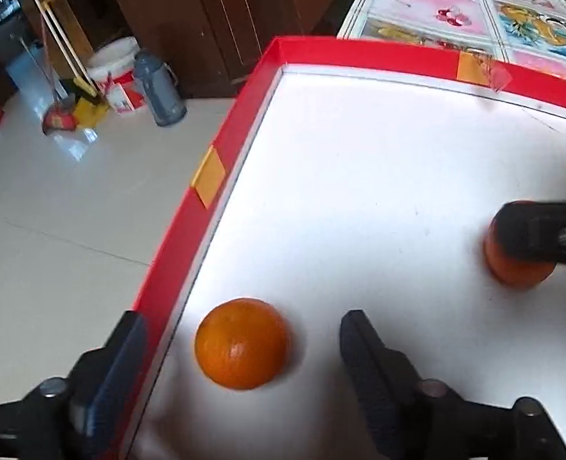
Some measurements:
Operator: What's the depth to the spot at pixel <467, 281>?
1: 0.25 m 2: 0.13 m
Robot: 2
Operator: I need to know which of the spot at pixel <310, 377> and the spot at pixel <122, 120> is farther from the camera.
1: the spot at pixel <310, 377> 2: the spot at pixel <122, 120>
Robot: 2
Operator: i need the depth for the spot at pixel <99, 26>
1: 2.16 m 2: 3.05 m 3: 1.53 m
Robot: 3
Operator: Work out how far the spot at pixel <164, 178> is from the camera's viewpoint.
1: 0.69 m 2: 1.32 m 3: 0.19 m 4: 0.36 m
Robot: 2
